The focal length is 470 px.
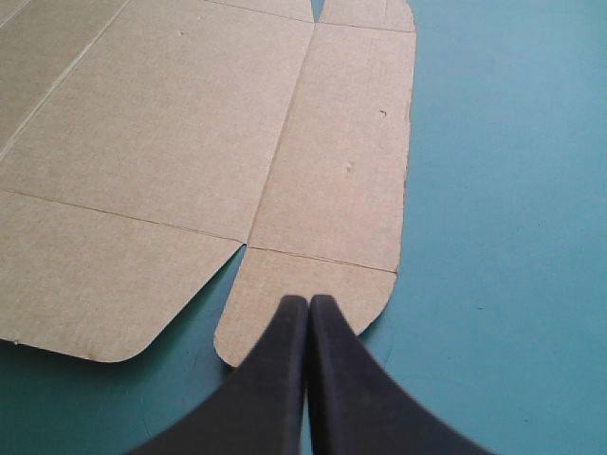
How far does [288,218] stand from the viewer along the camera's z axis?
0.314 metres

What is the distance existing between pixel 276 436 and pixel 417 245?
0.259 metres

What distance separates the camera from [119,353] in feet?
0.826

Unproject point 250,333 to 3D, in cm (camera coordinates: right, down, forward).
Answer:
(-2.9, 7.1, 26.0)

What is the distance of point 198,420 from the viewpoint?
6.7 cm

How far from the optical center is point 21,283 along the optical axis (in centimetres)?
27.2

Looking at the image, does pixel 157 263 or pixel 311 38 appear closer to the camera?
pixel 157 263

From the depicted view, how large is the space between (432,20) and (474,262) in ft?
0.939

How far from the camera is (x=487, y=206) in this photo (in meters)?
0.333

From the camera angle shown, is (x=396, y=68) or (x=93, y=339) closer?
(x=93, y=339)

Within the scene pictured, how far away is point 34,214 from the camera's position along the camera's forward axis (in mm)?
302

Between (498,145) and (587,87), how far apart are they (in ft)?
0.418

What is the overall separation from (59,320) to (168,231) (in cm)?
7.8

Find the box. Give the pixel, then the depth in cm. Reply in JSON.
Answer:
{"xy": [191, 124], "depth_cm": 36.1}

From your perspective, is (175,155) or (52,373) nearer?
(52,373)

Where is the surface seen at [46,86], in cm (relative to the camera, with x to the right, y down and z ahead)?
(-20.1, -9.3, 37.2)

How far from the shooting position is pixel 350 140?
363mm

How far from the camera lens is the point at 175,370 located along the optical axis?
0.820 feet
